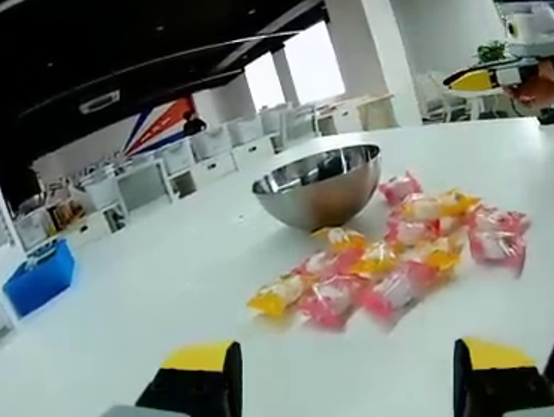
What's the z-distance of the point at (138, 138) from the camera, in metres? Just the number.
6.606
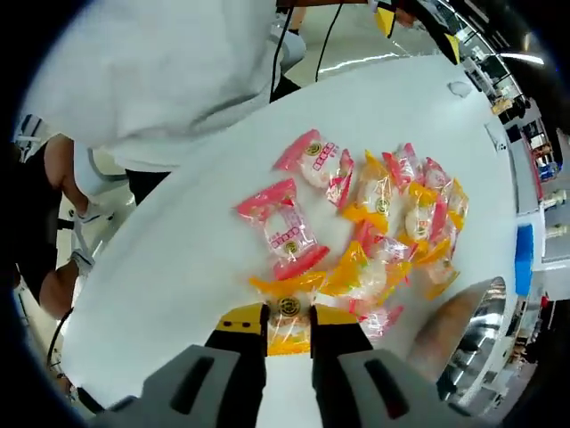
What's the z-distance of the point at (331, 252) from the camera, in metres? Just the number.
0.156
